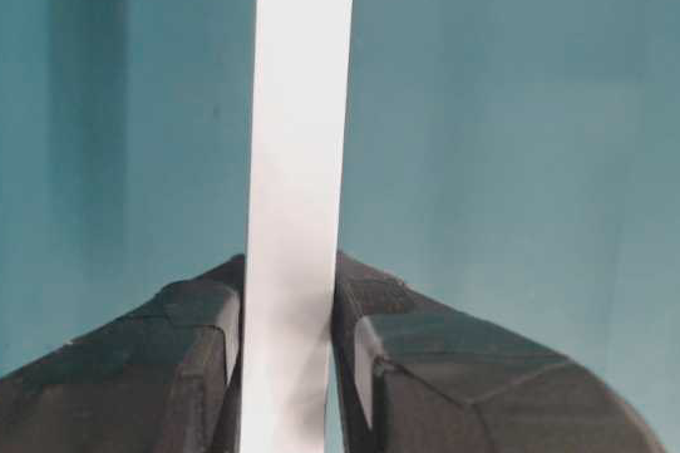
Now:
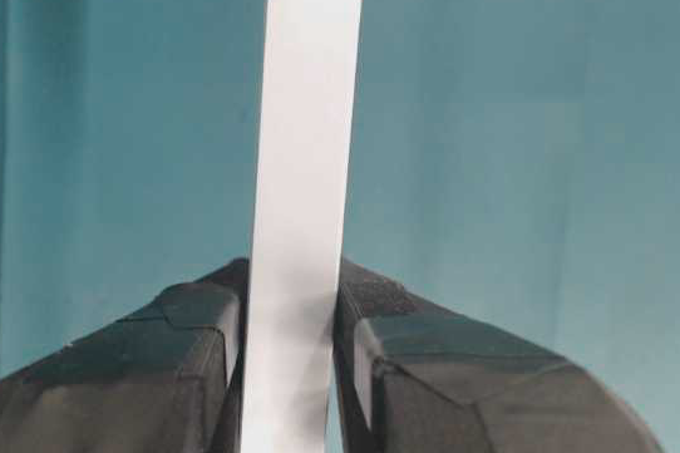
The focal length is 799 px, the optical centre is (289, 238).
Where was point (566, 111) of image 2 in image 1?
[631, 64]
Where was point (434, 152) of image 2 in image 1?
[462, 120]
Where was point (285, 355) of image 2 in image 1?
moved
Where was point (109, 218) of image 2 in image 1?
[51, 212]
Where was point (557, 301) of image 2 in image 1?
[614, 305]
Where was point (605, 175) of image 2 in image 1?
[678, 146]
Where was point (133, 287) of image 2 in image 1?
[85, 296]
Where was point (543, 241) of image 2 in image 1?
[599, 231]
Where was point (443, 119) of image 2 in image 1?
[473, 78]
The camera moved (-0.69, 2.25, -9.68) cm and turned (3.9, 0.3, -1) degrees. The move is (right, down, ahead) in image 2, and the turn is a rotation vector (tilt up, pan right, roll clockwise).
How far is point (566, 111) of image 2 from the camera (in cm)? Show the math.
In image 1: (631, 64)
Lens distortion: small
Corrected for the turn = (631, 64) rotated by (-3.9, -0.3, 1) degrees = (624, 126)
Disparity in x = 624 − 566 = 58 px
Pixels from centre = 624 − 289 = 335 px
Depth = (focal length × move right − pixels from centre × move ahead) ÷ disparity = (799 × (-0.69) − 335 × (-9.68)) ÷ 58 = (-551.31 − (-3242.8)) ÷ 58 = 2691.49 ÷ 58 = 46.4 cm
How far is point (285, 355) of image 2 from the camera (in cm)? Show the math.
In image 1: it moved, so can't triangulate
Depth ≈ 12.8 cm
